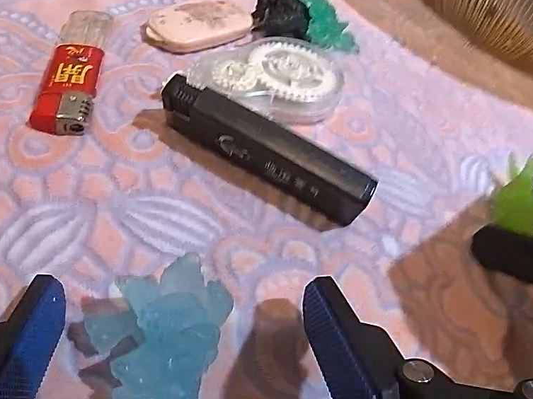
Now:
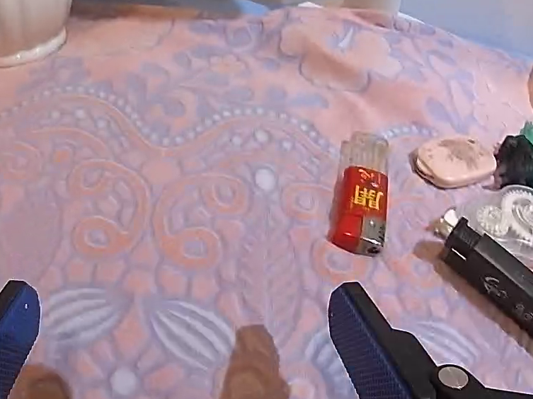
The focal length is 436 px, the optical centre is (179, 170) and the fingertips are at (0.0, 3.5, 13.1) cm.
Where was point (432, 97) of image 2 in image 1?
out of view
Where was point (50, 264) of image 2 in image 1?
out of view
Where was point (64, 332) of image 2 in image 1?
out of view
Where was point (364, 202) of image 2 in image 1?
[66, 78]
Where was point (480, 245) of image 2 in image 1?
[201, 101]
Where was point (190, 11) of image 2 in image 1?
out of view
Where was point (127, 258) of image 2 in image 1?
out of view
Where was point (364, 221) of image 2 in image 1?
[62, 98]
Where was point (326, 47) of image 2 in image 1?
out of view
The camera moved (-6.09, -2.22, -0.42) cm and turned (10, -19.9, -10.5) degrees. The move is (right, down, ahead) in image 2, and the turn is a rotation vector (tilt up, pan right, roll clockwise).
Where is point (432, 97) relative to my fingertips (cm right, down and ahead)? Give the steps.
Match in image 1: out of view, so can't triangulate
Estimated depth ~ 24.5 cm
Right of the camera ~ 16.3 cm
Down from the camera ~ -4.7 cm
Offset = (right, down, depth) - fingertips = (16.3, -4.7, 24.5) - (0.0, 3.5, 13.1) = (16.3, -8.2, 11.4) cm
Between the fingers? no
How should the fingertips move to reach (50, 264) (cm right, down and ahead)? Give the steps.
Match in image 1: out of view, so can't triangulate
Estimated depth ~ 16.1 cm
Right of the camera ~ -5.0 cm
Down from the camera ~ 3.7 cm
Offset = (right, down, depth) - fingertips = (-5.0, 3.7, 16.1) - (0.0, 3.5, 13.1) = (-5.0, 0.2, 3.0) cm
Between the fingers? no
